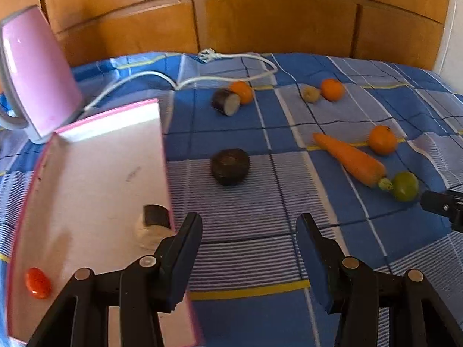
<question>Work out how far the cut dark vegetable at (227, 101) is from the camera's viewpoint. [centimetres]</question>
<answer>30.1</answer>
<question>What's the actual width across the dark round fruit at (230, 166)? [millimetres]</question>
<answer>39</answer>
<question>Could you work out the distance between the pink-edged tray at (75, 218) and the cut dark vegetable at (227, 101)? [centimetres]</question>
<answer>23.8</answer>
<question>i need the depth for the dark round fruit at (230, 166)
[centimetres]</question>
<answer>22.0</answer>
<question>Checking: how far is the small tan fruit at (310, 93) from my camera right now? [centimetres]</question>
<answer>33.4</answer>
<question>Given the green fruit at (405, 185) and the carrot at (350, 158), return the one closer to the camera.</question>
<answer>green fruit</answer>
